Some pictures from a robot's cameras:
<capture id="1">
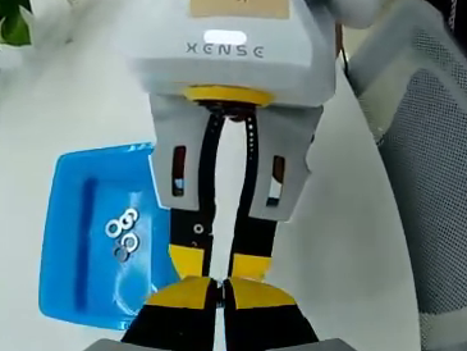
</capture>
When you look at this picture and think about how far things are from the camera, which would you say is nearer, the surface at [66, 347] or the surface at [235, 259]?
The surface at [235, 259]

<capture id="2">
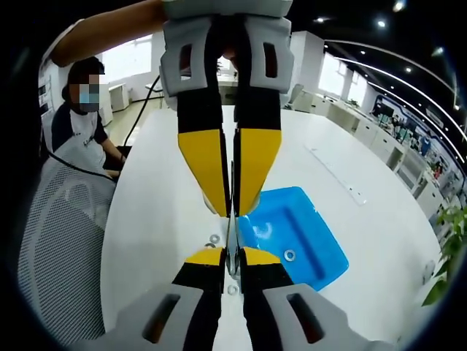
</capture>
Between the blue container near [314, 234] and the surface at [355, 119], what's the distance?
3.205 meters

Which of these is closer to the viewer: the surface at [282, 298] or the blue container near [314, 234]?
The surface at [282, 298]

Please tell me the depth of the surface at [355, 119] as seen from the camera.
2.171 meters

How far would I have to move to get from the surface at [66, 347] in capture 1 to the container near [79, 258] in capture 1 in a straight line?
0.106 meters

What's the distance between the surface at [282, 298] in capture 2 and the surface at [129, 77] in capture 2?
5.019 meters

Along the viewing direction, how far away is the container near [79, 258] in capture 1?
0.244 meters

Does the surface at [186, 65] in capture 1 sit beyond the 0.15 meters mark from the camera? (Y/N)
N

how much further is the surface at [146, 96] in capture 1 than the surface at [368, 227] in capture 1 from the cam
0.090 meters

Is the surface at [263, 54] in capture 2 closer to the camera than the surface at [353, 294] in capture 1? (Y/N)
Y

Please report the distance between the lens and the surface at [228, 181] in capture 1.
0.283 meters

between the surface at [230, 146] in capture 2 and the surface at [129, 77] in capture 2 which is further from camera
The surface at [129, 77] in capture 2

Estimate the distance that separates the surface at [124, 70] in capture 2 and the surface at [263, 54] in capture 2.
5.011 meters

